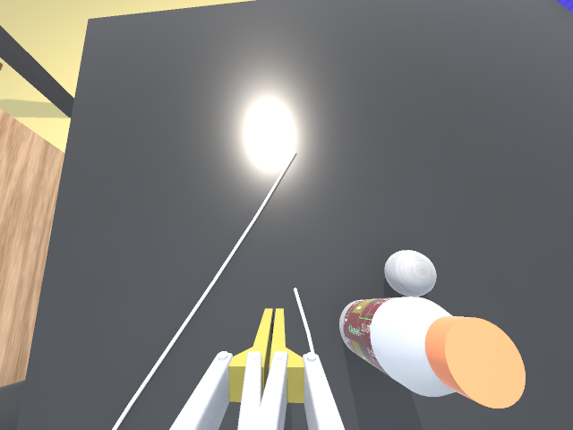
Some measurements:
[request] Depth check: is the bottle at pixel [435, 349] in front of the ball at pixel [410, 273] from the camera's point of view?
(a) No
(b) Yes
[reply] b
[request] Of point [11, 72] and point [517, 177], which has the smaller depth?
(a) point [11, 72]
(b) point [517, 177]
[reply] b
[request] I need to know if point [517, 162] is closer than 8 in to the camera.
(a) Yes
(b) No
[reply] b
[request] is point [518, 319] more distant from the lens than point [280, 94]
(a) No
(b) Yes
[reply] a
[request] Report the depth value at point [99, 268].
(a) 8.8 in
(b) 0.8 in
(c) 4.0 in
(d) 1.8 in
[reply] a
